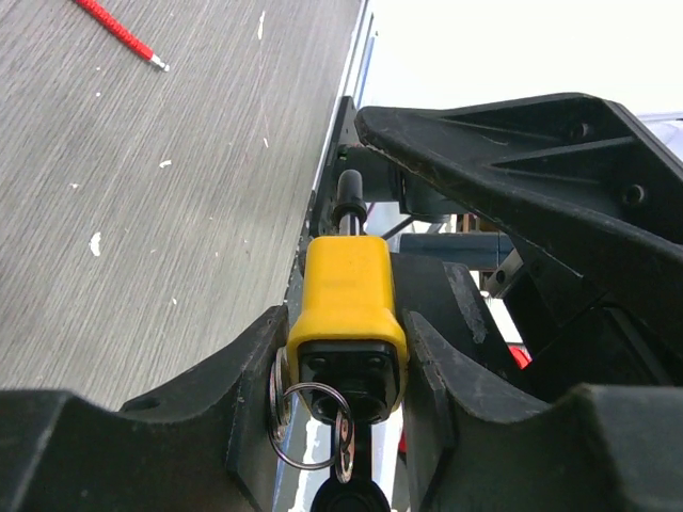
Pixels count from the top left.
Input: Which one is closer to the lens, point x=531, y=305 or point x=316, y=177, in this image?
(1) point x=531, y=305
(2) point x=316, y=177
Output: (1) point x=531, y=305
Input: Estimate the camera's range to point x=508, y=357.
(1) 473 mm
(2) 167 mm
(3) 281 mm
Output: (2) 167 mm
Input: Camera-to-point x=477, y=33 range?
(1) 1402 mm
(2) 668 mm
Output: (2) 668 mm
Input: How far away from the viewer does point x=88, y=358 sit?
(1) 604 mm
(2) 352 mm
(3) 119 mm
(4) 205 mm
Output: (4) 205 mm
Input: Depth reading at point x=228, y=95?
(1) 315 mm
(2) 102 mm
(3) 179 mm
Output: (1) 315 mm
